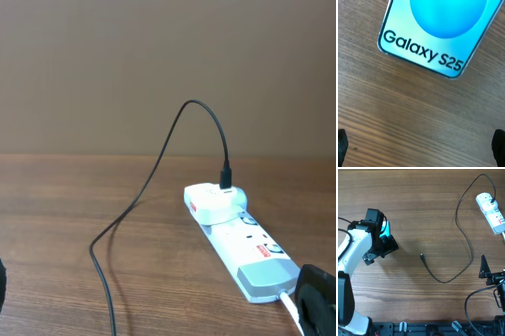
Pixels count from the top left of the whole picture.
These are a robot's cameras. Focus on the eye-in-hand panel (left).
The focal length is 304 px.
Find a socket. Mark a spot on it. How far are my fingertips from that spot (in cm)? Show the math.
Where the fingertips would meet: at (150, 278), depth ≈ 9.5 cm
Socket: at (243, 232), depth ≈ 35.5 cm
Forward = object depth - fingertip depth = 35.5 - 9.5 = 26.0 cm
Right of the fingertips ≈ 10.8 cm
Down from the fingertips ≈ 4.3 cm
Straight-line distance = √(forward² + right² + down²) = √(26.0² + 10.8² + 4.3²) = 28.5 cm
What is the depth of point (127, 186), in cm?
52.1
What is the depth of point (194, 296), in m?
0.308
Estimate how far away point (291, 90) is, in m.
0.544
